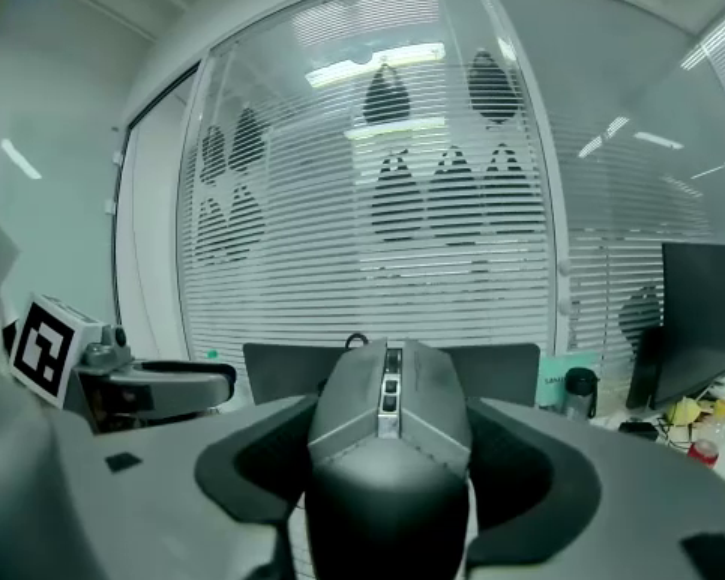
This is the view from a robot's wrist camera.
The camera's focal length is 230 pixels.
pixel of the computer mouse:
(385, 465)
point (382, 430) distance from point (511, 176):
61 cm.
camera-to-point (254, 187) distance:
70 cm.
